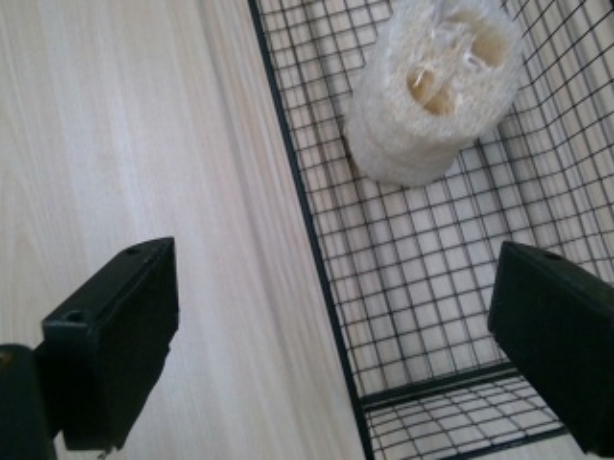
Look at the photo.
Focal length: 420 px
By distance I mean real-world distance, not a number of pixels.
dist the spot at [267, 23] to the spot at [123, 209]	14.5 centimeters
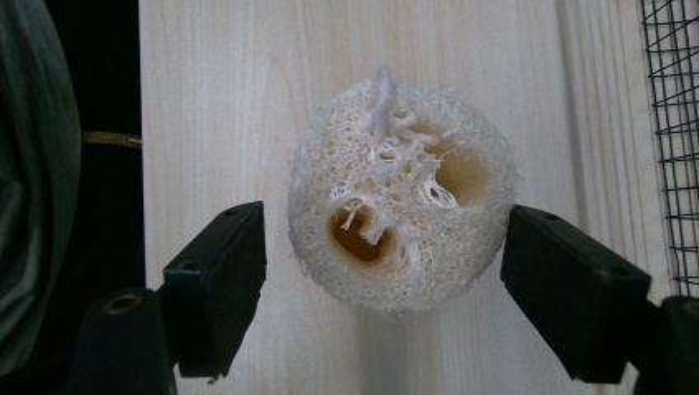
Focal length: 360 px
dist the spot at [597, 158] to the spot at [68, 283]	34.2 centimeters
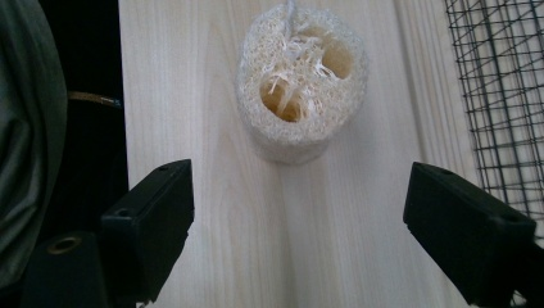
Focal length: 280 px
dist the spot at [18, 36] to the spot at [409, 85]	36.1 centimeters
